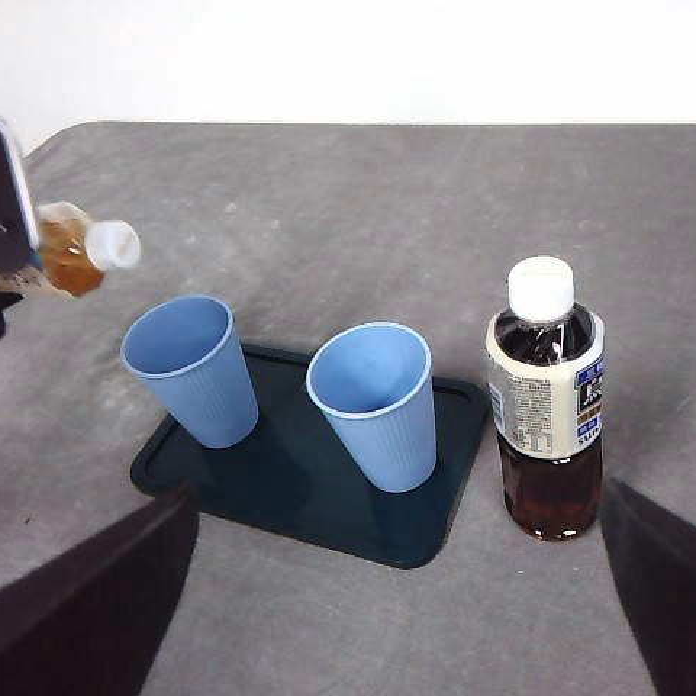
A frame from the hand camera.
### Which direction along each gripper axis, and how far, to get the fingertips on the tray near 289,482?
8.3 cm left, 20.3 cm down and 32.0 cm forward

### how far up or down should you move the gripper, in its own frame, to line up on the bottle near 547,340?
4.0 cm down

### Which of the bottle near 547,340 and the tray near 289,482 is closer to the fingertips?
the bottle

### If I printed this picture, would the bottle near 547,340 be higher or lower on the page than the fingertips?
higher

